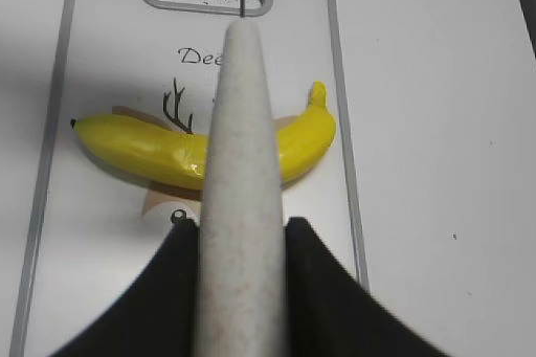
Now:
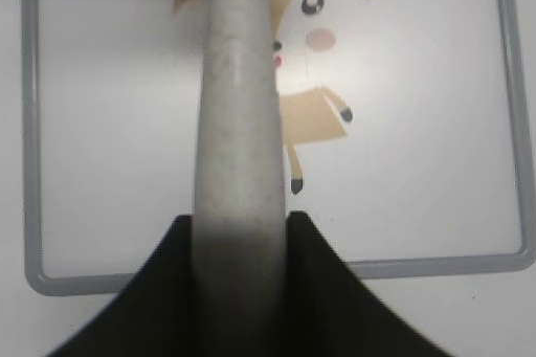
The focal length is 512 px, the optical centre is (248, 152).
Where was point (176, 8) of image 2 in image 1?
[143, 212]
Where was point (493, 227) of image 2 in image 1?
out of view
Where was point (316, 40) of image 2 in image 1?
hidden
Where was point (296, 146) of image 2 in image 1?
hidden
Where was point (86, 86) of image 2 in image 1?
[72, 262]
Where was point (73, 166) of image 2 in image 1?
[53, 322]
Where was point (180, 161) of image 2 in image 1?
hidden
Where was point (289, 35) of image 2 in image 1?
hidden
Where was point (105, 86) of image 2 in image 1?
[86, 263]
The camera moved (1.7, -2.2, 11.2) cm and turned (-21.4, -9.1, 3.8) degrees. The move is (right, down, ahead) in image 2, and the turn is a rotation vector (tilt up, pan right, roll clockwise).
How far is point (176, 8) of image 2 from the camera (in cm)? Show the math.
Same point in image 1: (143, 212)
Lens distortion: small
With the camera's turn undone = (143, 212) rotated by (21.4, 9.1, -3.8) degrees = (223, 22)
Parallax in x = 223 - 176 = 47 px
Pixels from centre = 223 - 248 = -25 px
Depth = (focal length × move right - pixels from centre × move ahead) / parallax = (512 × 1.7 - (-25) × 11.2) / 47 = (870.4 - (-280)) / 47 = 1150.4 / 47 = 24.5 cm
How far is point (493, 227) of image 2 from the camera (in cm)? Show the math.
Same point in image 1: out of view, so can't triangulate
Estimated depth ≈ 22.3 cm
